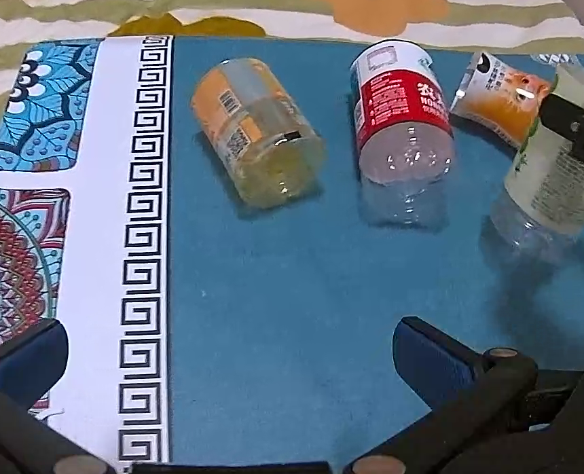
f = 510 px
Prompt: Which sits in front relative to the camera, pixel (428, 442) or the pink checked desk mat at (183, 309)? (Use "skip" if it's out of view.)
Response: skip

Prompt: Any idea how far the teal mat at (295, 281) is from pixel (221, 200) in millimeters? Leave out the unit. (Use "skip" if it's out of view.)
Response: 70

